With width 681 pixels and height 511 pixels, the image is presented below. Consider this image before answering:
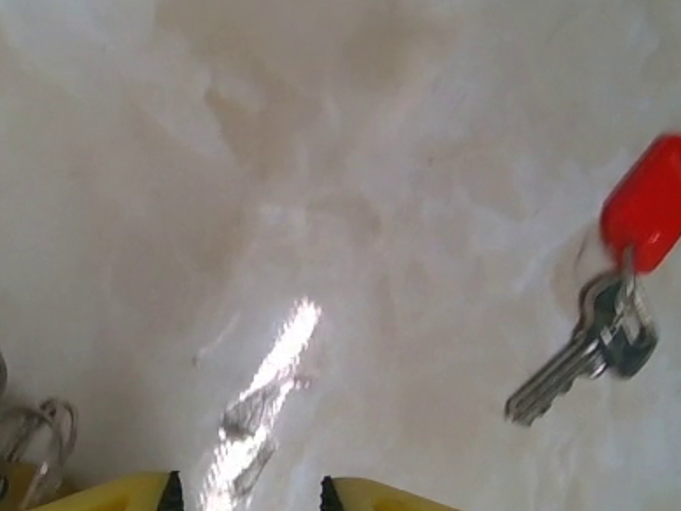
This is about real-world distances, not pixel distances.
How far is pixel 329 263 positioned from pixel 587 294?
7.3 centimetres

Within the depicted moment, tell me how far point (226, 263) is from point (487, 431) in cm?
7.1

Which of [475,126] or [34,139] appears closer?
[34,139]

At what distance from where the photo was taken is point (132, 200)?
11.9cm

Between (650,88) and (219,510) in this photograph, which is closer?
(219,510)

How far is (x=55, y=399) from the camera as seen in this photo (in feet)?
0.356

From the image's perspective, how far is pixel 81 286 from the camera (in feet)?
0.370

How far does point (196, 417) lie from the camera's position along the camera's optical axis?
0.121 metres

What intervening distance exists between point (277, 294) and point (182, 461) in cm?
3.5

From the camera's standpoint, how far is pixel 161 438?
0.118 metres

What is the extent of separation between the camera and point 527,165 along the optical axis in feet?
0.563

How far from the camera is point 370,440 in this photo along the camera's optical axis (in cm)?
14.0

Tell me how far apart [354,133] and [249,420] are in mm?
62

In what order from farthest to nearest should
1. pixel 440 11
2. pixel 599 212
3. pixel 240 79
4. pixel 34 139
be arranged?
pixel 599 212 > pixel 440 11 > pixel 240 79 > pixel 34 139

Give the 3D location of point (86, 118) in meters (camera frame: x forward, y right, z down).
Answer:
(0.116, -0.044, -0.024)

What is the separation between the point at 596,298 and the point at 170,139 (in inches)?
4.40

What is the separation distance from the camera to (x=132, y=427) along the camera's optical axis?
115 millimetres

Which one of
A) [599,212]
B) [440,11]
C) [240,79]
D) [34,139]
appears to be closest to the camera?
[34,139]

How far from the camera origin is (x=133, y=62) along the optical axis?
122 mm

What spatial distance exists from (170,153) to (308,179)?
0.029m

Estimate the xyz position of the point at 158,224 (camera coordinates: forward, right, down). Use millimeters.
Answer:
(121, -33, -5)

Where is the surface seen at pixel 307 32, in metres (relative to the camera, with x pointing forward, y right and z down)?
(0.142, -0.007, -0.046)

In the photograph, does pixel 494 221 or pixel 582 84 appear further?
pixel 582 84
